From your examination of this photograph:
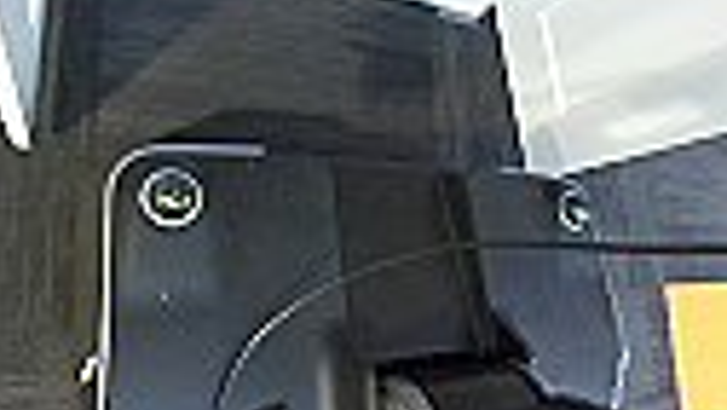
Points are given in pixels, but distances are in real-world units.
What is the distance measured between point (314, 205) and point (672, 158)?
1133 mm

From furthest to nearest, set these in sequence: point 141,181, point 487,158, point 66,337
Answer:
point 487,158
point 66,337
point 141,181

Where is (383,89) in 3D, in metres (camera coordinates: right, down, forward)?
(0.037, -0.213, 0.956)

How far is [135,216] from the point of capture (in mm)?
457

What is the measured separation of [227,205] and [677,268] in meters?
1.18

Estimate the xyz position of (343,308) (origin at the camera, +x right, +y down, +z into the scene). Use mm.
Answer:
(-21, 107, 530)

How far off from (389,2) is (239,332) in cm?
74.3

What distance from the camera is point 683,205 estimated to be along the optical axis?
1.30m

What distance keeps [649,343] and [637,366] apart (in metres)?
0.07

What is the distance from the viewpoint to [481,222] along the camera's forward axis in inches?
26.02

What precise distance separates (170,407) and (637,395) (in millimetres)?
1058

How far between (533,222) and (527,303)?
11.4 centimetres

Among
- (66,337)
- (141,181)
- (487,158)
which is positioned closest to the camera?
(141,181)

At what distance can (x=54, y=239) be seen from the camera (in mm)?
665

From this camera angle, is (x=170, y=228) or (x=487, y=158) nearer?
(x=170, y=228)

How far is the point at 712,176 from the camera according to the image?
4.544 feet

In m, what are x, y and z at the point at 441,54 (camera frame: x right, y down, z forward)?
(0.155, -0.299, 1.037)

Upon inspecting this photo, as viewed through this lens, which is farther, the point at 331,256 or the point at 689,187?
the point at 689,187

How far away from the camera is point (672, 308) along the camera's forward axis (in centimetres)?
120.6

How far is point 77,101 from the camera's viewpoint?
0.70 meters

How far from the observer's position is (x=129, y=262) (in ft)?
1.46

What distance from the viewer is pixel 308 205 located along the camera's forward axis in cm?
54.9

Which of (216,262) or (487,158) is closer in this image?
(216,262)
